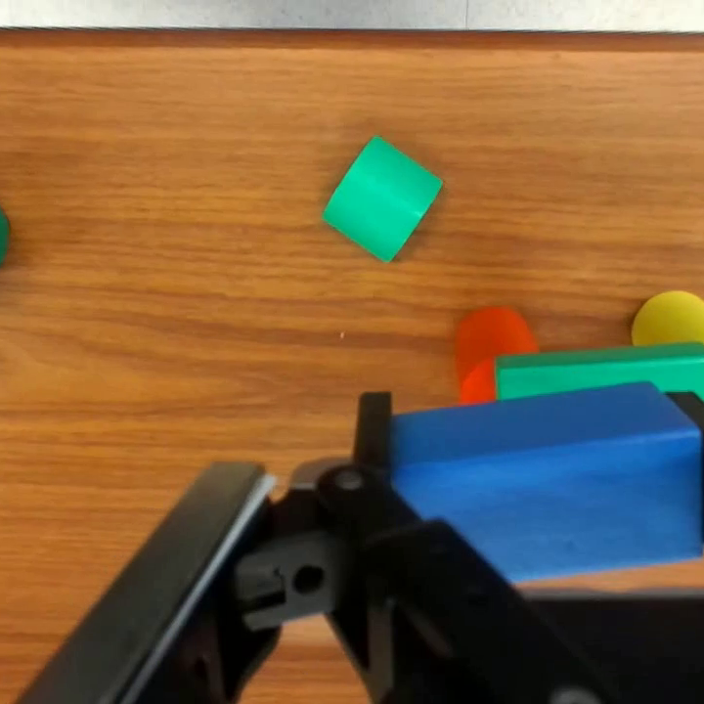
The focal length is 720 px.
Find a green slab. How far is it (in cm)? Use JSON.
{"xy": [608, 368], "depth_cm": 21.1}
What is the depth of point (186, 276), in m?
0.281
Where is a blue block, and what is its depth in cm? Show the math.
Pixel: (550, 478)
Edge pixels: (539, 396), (562, 577)
Apparent size = √((562 − 539)² + (577 − 396)²) = 182 px
Real size ≈ 3.7 cm
Distance = focal length × real size ÷ apparent size = 720 × 3.7 ÷ 182 = 14.6 cm
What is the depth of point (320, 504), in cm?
11.7
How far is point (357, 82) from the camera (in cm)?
25.7
